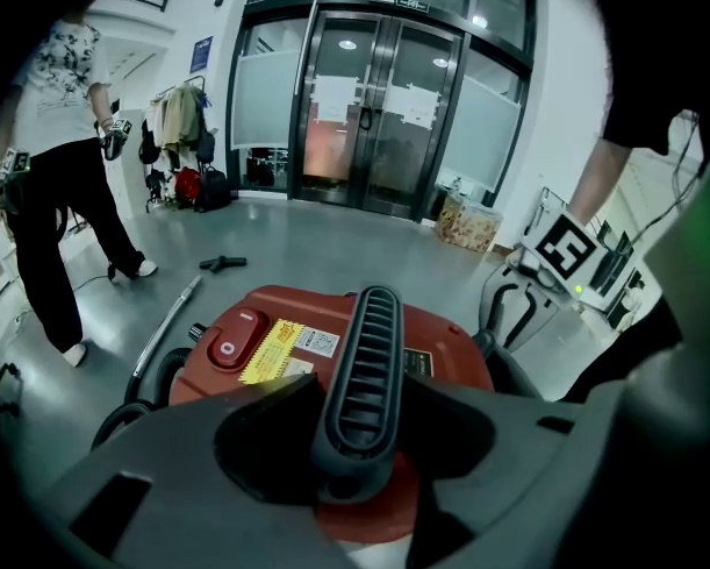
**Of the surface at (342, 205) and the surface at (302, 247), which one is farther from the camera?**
surface at (342, 205)

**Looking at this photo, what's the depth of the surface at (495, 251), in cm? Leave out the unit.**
199

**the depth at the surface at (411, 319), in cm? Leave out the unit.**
16

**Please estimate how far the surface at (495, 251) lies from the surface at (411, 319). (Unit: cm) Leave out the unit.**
265

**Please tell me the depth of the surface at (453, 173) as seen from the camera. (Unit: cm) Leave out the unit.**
177

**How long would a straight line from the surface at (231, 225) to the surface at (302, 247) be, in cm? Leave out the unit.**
76

